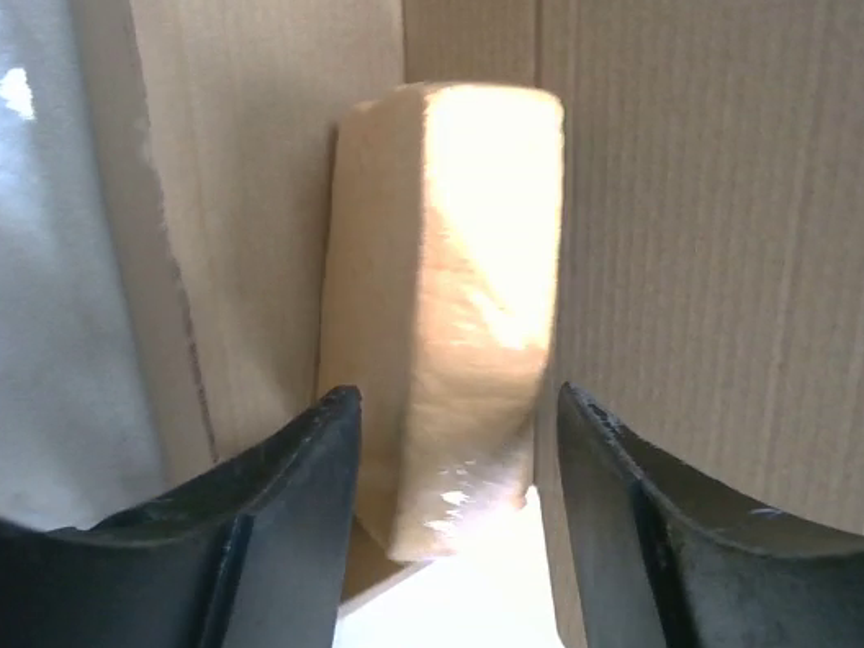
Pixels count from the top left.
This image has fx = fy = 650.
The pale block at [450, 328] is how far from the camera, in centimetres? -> 13.8
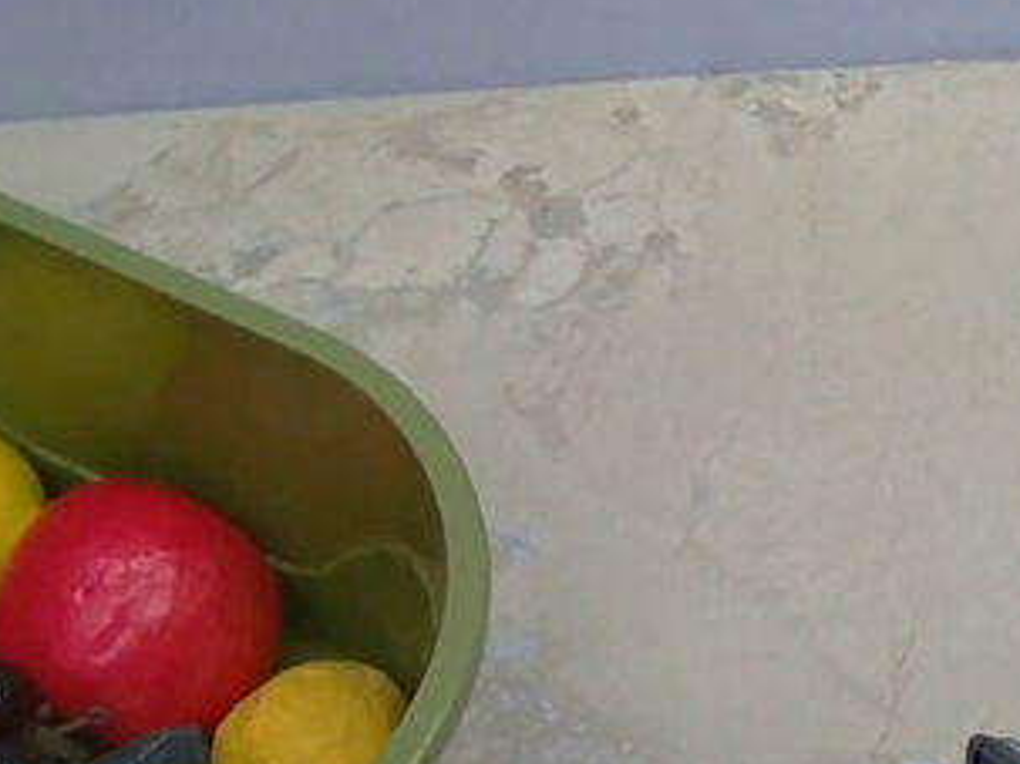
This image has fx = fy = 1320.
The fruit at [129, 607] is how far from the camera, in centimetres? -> 33.9
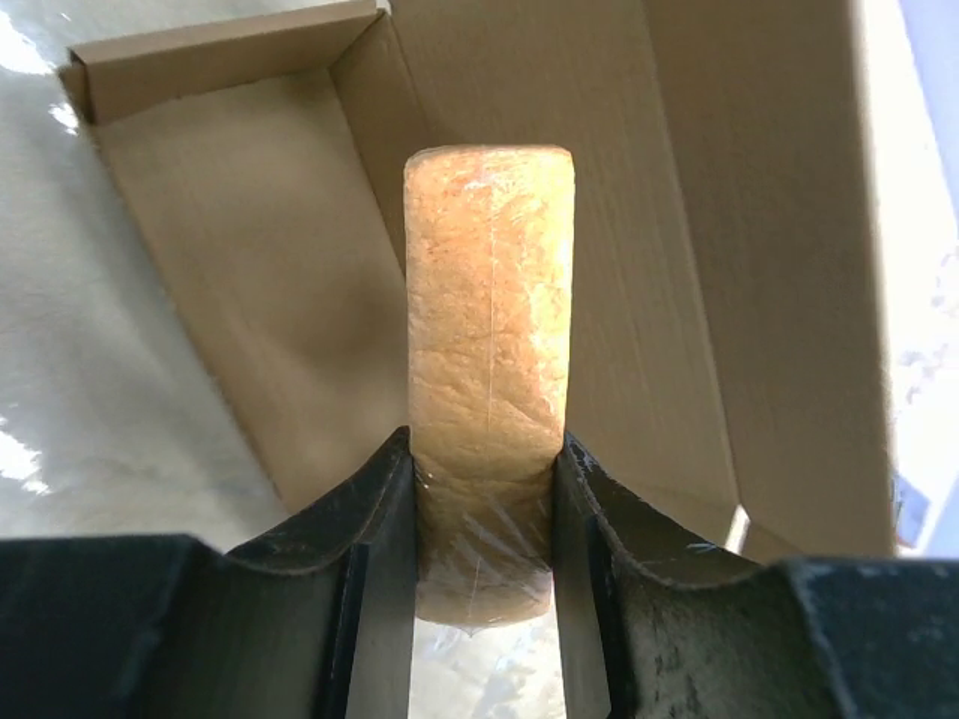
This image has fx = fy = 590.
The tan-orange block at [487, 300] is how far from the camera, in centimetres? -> 11.5
